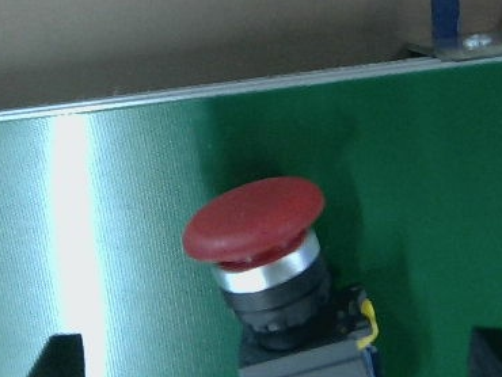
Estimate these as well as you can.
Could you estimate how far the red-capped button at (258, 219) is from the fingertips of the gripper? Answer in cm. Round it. About 3 cm.
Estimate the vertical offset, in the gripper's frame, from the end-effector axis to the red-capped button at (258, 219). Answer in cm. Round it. Up by 3 cm.
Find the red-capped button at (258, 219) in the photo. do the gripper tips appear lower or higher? Lower.
